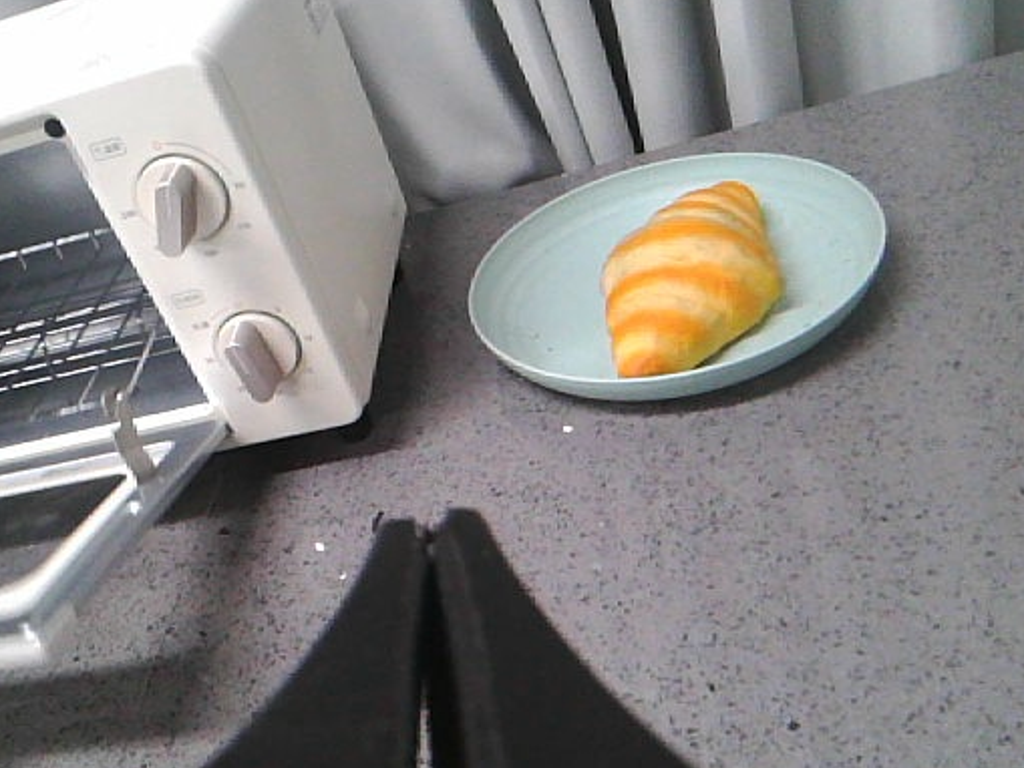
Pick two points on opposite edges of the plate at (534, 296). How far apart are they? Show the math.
True size ≈ 19.7 cm
Edge pixels: (471, 319), (883, 237)
Size in pixels = sqrt((883 - 471)^2 + (319 - 237)^2) = 420 px
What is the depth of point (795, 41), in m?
0.64
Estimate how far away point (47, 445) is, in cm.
48.1
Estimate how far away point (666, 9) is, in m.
0.62
